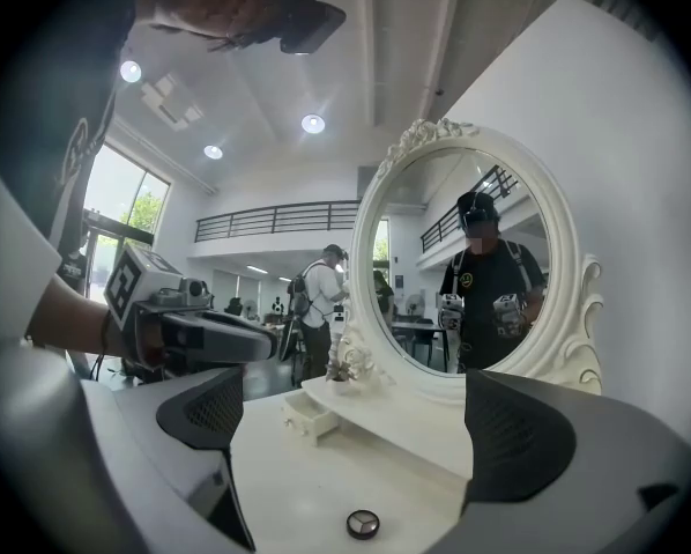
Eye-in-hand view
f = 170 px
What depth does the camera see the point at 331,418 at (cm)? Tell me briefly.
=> Around 37 cm.
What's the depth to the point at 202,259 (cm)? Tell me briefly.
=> Approximately 456 cm.
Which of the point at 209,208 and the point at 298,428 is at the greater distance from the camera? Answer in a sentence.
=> I think the point at 209,208.
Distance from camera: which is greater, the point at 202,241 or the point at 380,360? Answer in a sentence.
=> The point at 202,241 sits farther back.
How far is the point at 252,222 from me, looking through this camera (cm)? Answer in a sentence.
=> Its depth is about 441 cm.
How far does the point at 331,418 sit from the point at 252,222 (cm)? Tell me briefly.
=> Approximately 510 cm.
